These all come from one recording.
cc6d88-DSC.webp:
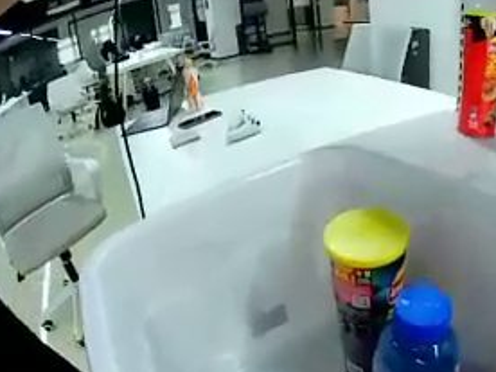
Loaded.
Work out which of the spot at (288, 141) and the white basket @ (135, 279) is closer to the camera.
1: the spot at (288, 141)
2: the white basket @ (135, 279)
2
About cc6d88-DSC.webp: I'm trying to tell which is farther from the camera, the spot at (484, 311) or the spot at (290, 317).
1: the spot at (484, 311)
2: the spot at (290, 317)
2
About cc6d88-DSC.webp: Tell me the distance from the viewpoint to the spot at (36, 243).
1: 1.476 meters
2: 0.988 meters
1
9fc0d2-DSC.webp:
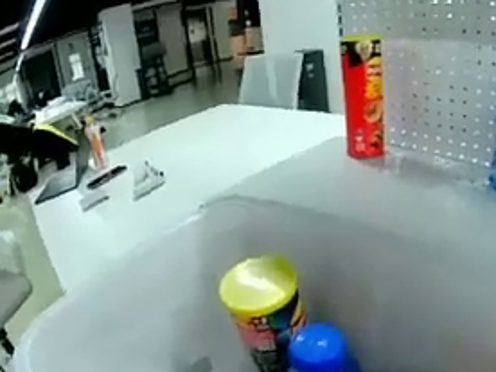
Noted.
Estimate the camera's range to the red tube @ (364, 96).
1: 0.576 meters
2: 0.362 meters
1
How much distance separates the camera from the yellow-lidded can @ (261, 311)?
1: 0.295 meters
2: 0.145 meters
1
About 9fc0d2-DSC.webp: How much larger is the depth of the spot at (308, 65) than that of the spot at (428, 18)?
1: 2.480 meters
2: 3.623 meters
1
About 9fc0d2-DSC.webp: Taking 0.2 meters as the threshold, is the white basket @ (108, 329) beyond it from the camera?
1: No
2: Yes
2
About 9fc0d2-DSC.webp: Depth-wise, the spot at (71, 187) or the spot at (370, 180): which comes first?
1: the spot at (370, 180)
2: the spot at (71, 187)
1
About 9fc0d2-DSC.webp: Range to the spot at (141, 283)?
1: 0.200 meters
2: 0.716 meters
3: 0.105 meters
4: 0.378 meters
4
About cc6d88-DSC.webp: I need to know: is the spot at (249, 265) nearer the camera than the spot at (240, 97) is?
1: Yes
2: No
1
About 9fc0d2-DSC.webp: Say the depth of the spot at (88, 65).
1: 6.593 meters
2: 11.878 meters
1
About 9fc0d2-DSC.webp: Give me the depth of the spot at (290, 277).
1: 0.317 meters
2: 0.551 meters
1
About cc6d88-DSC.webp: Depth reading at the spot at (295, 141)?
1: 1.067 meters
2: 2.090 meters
1
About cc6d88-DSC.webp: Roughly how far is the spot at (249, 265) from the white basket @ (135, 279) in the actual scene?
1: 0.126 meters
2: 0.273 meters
1
